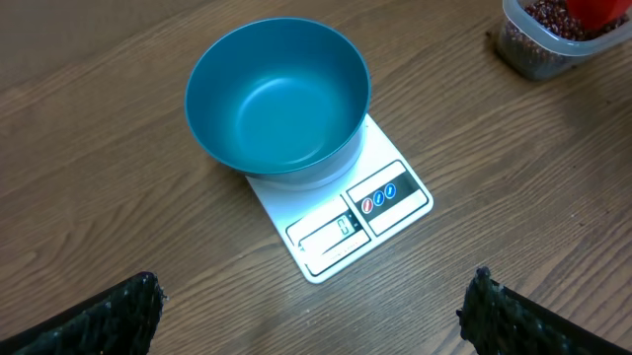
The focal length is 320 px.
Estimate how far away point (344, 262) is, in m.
0.312
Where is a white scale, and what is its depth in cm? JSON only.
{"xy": [337, 218], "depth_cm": 32.5}
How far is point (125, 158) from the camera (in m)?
0.390
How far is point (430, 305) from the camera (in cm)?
30.6
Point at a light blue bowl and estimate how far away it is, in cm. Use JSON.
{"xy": [277, 97], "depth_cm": 35.6}
